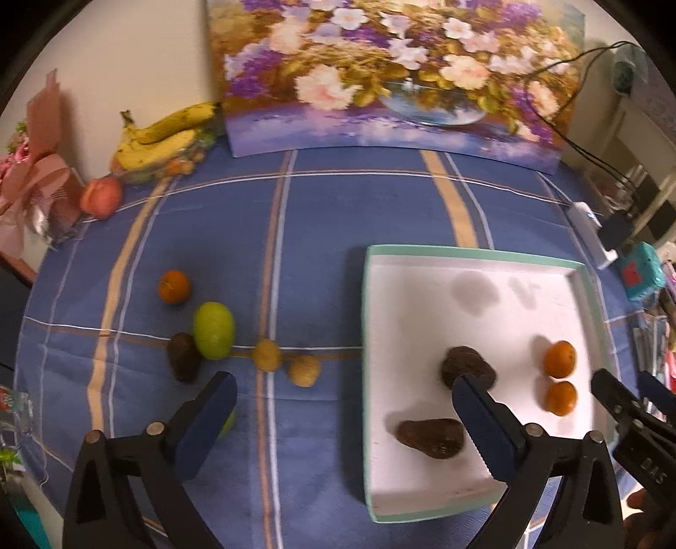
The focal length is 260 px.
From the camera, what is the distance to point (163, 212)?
29.5cm

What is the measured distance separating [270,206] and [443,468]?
1.065ft

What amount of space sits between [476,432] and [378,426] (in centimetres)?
12.5

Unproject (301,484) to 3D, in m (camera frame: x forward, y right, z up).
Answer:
(0.168, -0.033, -0.153)

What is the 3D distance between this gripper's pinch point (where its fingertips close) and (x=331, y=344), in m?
0.09

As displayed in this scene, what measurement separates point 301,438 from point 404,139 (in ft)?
1.32

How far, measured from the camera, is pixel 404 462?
6.89 inches

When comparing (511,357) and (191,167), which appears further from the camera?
(191,167)

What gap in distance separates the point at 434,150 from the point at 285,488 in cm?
46.7

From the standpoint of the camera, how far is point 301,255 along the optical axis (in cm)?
25.7

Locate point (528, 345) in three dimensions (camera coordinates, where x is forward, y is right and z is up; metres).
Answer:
(0.213, 0.192, -0.050)

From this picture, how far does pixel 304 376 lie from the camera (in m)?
0.19

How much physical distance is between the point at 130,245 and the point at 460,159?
51.2 cm

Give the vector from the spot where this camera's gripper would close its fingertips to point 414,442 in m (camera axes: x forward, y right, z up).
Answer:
(0.036, 0.055, -0.074)

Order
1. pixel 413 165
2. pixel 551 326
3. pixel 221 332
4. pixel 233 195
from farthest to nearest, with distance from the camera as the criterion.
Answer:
pixel 413 165
pixel 233 195
pixel 551 326
pixel 221 332

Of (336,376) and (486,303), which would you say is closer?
(336,376)

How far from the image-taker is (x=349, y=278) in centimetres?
24.6

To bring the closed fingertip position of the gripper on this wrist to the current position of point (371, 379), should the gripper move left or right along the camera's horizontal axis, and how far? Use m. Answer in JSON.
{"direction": "right", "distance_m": 0.024}

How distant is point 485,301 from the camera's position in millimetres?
234

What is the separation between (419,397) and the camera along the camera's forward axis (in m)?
0.20

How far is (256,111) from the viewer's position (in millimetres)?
287

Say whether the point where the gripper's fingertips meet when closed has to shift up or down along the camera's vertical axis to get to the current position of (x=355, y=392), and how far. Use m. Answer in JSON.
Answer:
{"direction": "down", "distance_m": 0.044}

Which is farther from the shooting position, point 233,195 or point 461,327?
point 233,195

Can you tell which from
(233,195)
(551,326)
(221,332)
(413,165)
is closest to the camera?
(221,332)

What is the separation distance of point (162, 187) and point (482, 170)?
0.52m

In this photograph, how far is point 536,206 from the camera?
0.30 meters

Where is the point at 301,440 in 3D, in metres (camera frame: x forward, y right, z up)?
(0.185, -0.032, -0.117)
